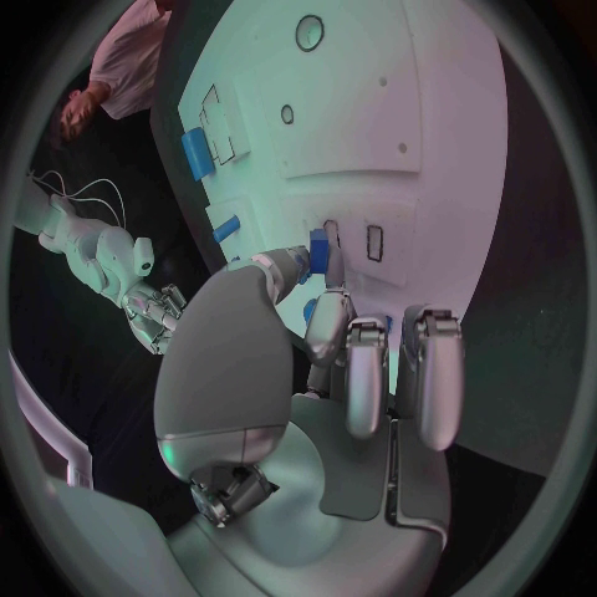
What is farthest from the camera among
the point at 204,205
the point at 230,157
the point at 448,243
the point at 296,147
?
the point at 204,205

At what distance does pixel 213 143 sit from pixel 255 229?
0.106 metres

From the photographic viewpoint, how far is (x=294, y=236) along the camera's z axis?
6.72 inches

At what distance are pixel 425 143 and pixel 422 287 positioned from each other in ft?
0.266

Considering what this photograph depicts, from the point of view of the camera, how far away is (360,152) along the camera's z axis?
84 mm

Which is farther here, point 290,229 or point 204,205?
point 204,205

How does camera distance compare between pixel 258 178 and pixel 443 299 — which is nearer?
pixel 443 299

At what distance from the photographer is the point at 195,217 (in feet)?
1.173

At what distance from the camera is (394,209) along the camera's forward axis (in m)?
0.091

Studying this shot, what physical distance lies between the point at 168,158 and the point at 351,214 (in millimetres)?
470

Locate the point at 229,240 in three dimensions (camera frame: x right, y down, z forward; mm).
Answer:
(-123, -80, 269)

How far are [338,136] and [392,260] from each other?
7.7cm

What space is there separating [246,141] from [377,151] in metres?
0.130

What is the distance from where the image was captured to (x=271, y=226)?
19.2 cm

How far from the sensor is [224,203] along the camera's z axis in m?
0.214

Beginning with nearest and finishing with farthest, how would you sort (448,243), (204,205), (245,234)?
(448,243)
(245,234)
(204,205)

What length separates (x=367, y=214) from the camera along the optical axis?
105mm

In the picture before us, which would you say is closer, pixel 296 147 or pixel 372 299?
pixel 296 147

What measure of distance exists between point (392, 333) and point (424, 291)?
0.059m

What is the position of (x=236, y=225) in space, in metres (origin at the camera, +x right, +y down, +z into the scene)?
(-0.086, -0.078, 0.210)

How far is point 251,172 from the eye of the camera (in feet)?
0.531

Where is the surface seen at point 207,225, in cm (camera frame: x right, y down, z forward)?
(-21.3, -13.3, 33.7)

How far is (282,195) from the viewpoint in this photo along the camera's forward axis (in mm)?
154
